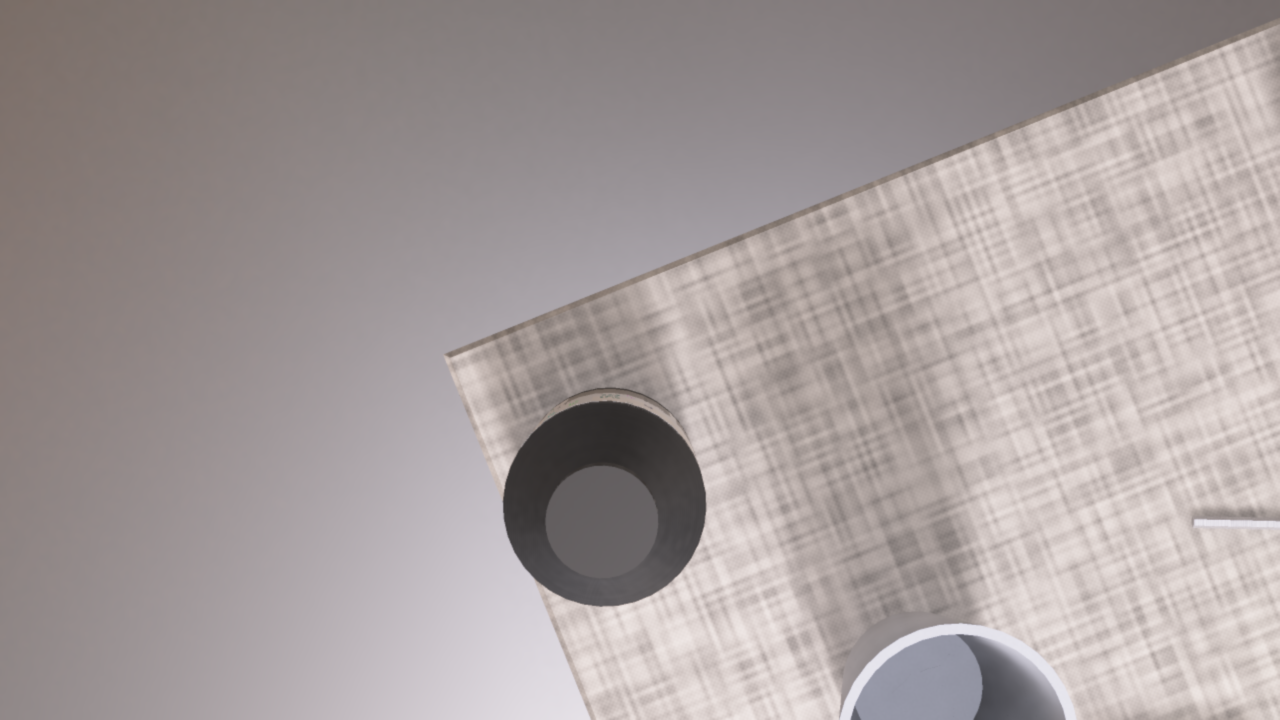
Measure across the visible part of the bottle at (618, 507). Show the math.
Actual size ~ 5.8 cm
Opposite edges: (527, 438), (688, 561)
Size in the image = sqrt((688 - 527)**2 + (561 - 438)**2) = 203 px
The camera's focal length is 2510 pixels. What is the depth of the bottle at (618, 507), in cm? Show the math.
Distance from the camera = focal length * actual size / size in the image = 2510 * 5.8 / 203 = 71.7 cm
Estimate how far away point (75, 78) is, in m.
1.538
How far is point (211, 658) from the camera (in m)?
1.548
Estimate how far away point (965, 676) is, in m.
0.836
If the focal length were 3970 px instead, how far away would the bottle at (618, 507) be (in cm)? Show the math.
Distance from the camera = focal length * actual size / size in the image = 3970 * 5.8 / 203 = 113.4 cm
